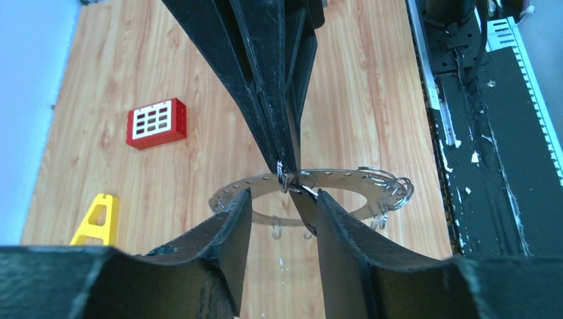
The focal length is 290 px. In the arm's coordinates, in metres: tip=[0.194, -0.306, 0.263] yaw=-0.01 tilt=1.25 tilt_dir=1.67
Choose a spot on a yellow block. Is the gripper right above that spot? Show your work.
Yellow block: pixel (104, 232)
Spot straight below the gripper: (342, 237)
Gap right in the picture ≈ -0.374 m
Gap up in the picture ≈ 0.009 m
Picture right, in the arm's axes = (cos(yaw), sin(yaw)) = (cos(-0.01), sin(-0.01)) = (1.000, -0.010)
Picture up, in the arm's axes = (-sin(yaw), cos(yaw)) = (0.010, 1.000)
Move = gap right × picture right + gap up × picture up = -0.374 × (1.000, -0.010) + 0.009 × (0.010, 1.000) = (-0.374, 0.013) m
New position = tip + move = (0.194, -0.306) + (-0.374, 0.013) = (-0.180, -0.293) m
Distance to move = √((-0.374)² + 0.013²) = 0.374 m
Lined up (within 0.02 m)? 0.374 ≥ 0.02, so no
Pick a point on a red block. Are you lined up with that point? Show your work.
Red block: pixel (157, 121)
Spot straight below the gripper: (342, 237)
Gap right in the picture ≈ -0.287 m
Gap up in the picture ≈ 0.185 m
Picture right, in the arm's axes = (cos(yaw), sin(yaw)) = (cos(-0.01), sin(-0.01)) = (1.000, -0.010)
Picture up, in the arm's axes = (-sin(yaw), cos(yaw)) = (0.010, 1.000)
Move = gap right × picture right + gap up × picture up = -0.287 × (1.000, -0.010) + 0.185 × (0.010, 1.000) = (-0.285, 0.188) m
New position = tip + move = (0.194, -0.306) + (-0.285, 0.188) = (-0.091, -0.118) m
Distance to move = √((-0.285)² + 0.188²) = 0.341 m
Lined up (within 0.02 m)? 0.341 ≥ 0.02, so no
